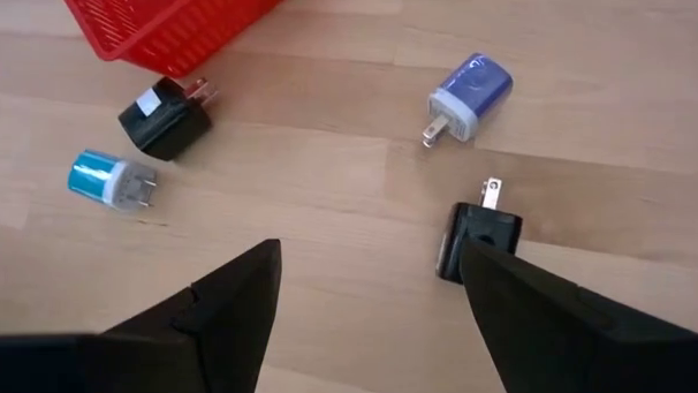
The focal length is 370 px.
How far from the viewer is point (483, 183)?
20.9cm

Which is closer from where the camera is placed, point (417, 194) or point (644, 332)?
point (644, 332)

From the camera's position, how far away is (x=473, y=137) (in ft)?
0.700

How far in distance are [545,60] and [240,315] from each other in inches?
8.64

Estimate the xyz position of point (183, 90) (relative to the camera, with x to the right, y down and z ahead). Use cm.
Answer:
(-10.1, -6.5, 22.4)

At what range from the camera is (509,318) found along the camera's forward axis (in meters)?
0.083

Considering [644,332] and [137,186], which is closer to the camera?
[644,332]

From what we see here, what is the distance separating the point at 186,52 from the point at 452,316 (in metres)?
0.221

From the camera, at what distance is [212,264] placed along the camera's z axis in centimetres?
22.5

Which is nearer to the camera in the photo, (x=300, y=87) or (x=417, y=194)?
(x=417, y=194)

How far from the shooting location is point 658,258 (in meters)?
0.190

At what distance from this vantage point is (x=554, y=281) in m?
0.077

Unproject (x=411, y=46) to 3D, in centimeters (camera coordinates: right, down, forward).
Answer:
(3.8, -9.2, 22.8)

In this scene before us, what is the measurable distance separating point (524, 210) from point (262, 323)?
0.542 feet

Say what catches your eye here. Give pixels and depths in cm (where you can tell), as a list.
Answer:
- purple-white charger (470,96): 19.0 cm
- black charger (482,235)

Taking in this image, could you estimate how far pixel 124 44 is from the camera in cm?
19.5

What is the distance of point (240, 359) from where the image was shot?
0.075m

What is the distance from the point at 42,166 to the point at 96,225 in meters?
0.065
